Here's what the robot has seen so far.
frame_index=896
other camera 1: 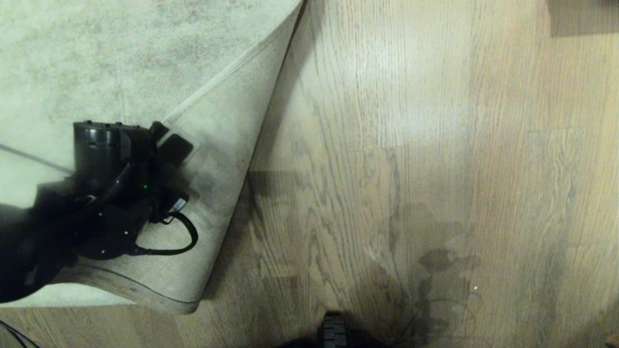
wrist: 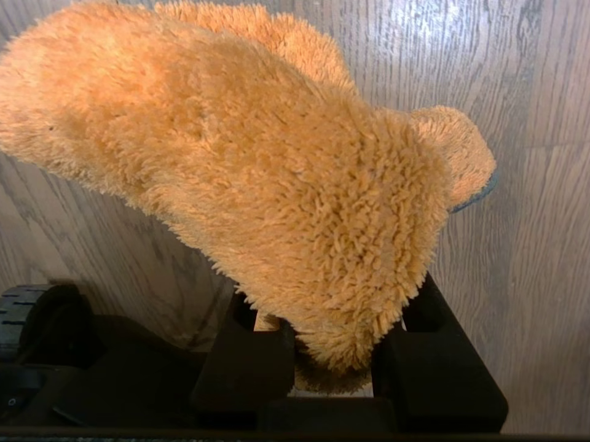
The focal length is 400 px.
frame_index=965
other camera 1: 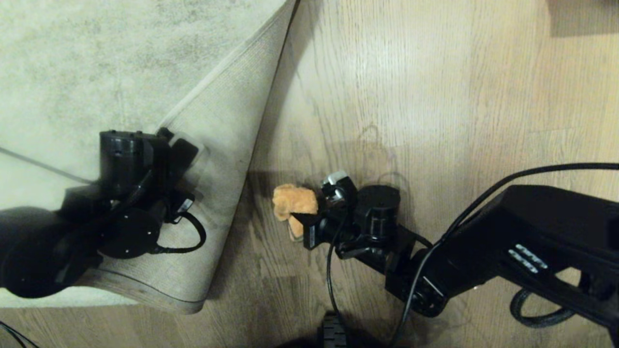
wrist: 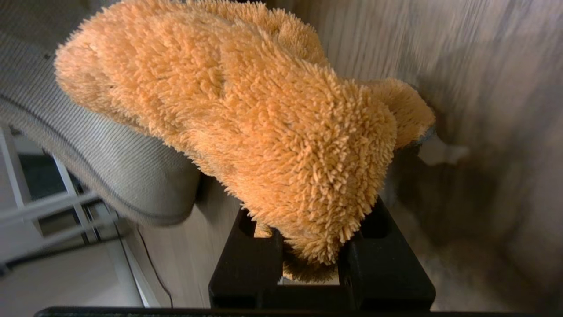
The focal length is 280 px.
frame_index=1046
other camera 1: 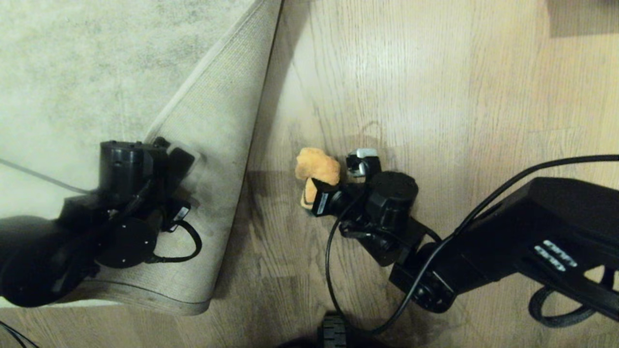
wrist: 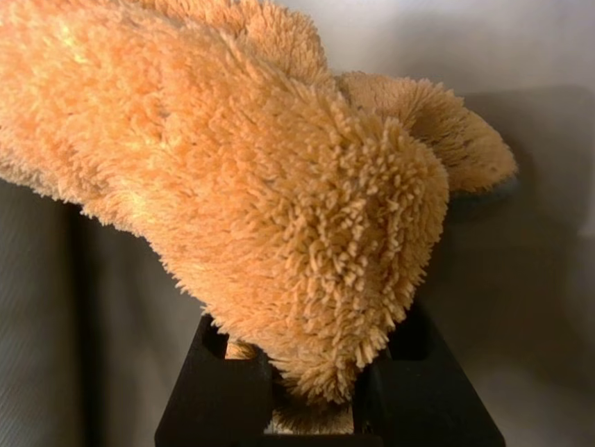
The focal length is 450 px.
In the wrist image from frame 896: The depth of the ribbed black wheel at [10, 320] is 43.2 centimetres.
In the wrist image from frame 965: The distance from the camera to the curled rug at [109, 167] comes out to 30.2 centimetres.
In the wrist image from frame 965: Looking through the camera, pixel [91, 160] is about 30.2 centimetres away.
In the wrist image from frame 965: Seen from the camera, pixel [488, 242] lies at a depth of 13.8 centimetres.
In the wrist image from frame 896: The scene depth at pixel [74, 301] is 50.7 centimetres.
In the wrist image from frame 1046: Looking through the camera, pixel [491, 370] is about 17.0 centimetres away.
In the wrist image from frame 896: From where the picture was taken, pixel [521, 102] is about 41.5 centimetres away.
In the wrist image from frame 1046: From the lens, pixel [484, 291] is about 16.2 centimetres away.
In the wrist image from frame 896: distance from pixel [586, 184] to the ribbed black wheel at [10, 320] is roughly 67.1 centimetres
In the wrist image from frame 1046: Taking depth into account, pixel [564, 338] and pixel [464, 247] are 4.3 centimetres apart.
